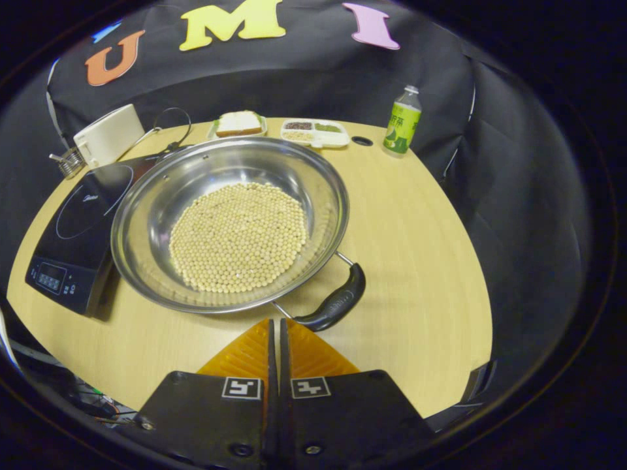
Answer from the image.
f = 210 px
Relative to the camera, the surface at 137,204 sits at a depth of 20.9 centimetres.
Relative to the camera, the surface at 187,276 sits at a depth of 20.7 centimetres.
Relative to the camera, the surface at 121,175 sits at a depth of 24.8 centimetres.
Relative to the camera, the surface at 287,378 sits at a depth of 7.2 centimetres.
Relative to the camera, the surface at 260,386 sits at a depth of 6.0 centimetres.
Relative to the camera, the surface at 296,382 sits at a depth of 6.4 centimetres.
